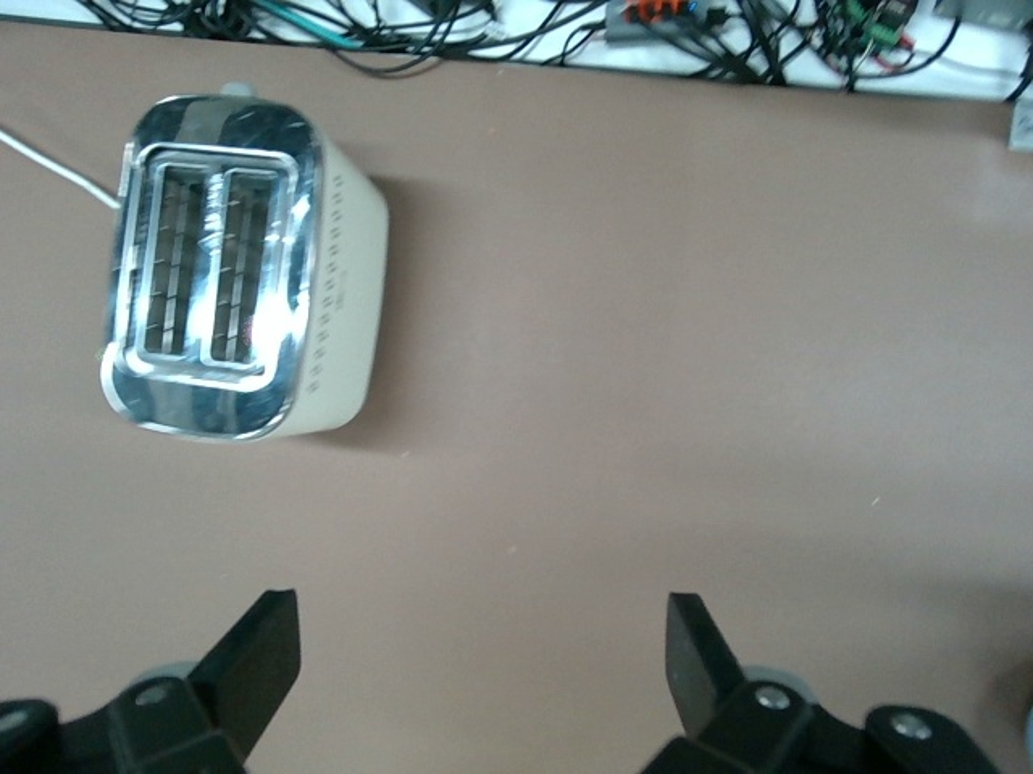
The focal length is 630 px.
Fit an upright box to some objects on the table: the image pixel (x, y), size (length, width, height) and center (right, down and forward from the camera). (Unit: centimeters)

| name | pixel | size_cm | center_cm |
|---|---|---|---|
| white chrome toaster | [249, 268] | [24.4, 16.2, 18.1] | [-21.0, -8.6, 54.1] |

